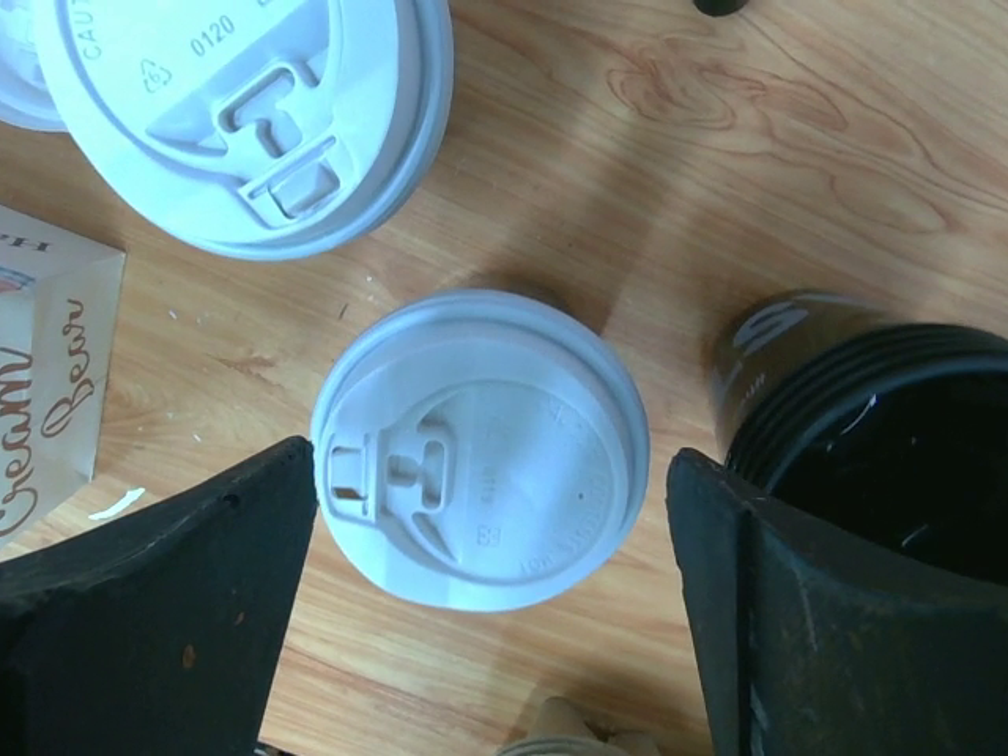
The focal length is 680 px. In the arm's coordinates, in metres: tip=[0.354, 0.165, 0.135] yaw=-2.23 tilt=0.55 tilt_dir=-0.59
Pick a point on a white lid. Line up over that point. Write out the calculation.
White lid: at (479, 432)
Going straight down, the gripper lands at: (495, 427)
Error right in the picture ≈ -0.004 m
Error up in the picture ≈ -0.002 m
Picture right, in the arm's axes = (cos(yaw), sin(yaw)) = (cos(-2.23), sin(-2.23)) = (-0.612, -0.790)
Picture up, in the arm's axes = (-sin(yaw), cos(yaw)) = (0.790, -0.612)
Move = error right * picture right + error up * picture up = -0.004 * (-0.612, -0.790) + (-0.002) * (0.790, -0.612) = (0.001, 0.004) m
Goal = tip + move = (0.354, 0.165) + (0.001, 0.004) = (0.355, 0.169) m
Length of the move = sqrt(0.001^2 + 0.004^2) = 0.004 m
Lined up before moving (within 0.02 m)? 0.004 < 0.02, so yes
